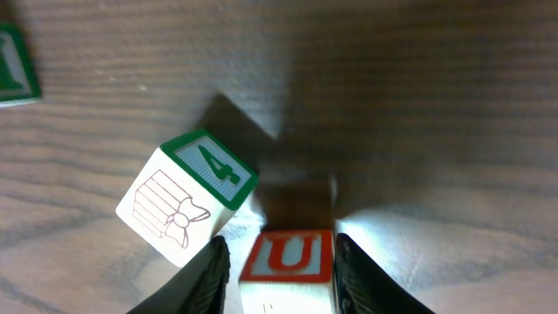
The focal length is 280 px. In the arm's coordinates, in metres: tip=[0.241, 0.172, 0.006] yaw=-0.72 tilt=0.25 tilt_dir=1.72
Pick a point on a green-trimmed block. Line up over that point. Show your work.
Green-trimmed block: pixel (20, 91)
Spot straight below the gripper: (275, 259)
Offset right in the picture ≈ -0.106 m
Offset up in the picture ≈ 0.053 m
Picture right, in the arm's axes = (cos(yaw), sin(yaw)) = (cos(-0.72), sin(-0.72)) = (0.752, -0.659)
Picture up, in the arm's axes = (-sin(yaw), cos(yaw)) = (0.659, 0.752)
Move = offset right * picture right + offset up * picture up = -0.106 * (0.752, -0.659) + 0.053 * (0.659, 0.752) = (-0.045, 0.110) m
New position = tip + move = (0.241, 0.172) + (-0.045, 0.110) = (0.196, 0.282) m
Distance to move = sqrt((-0.045)^2 + 0.110^2) = 0.119 m
Lined up before moving (within 0.02 m)? 0.119 >= 0.02, so no
